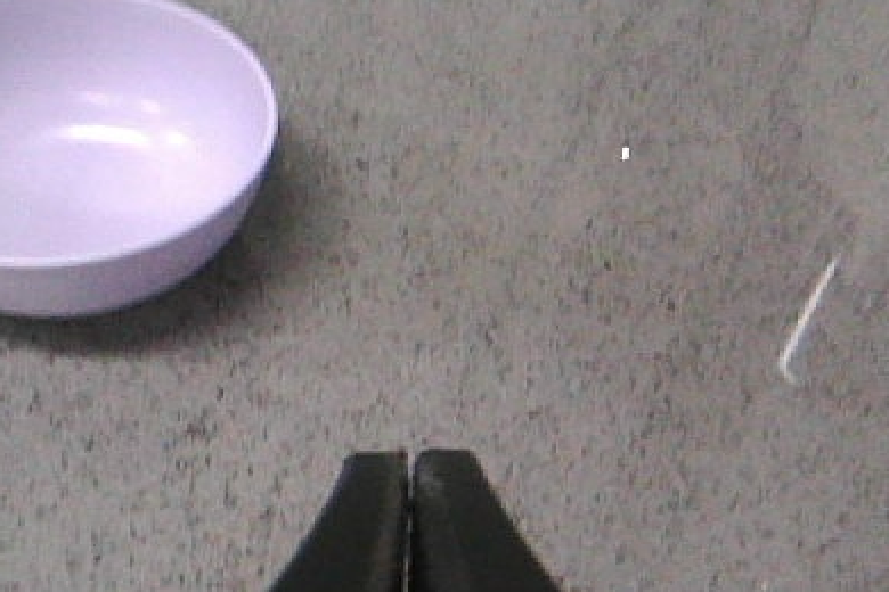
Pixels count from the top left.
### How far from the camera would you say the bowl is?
Approx. 40.4cm

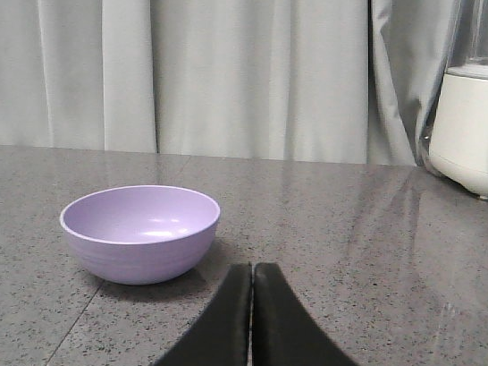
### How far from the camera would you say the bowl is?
Approx. 43.8cm

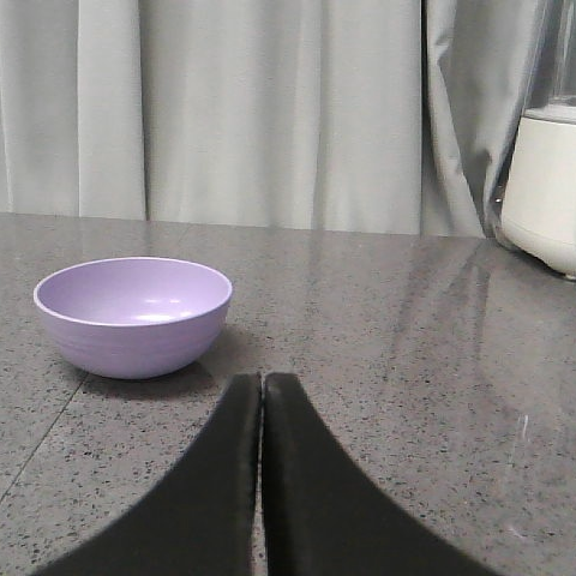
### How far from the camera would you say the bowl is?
Approx. 46.8cm

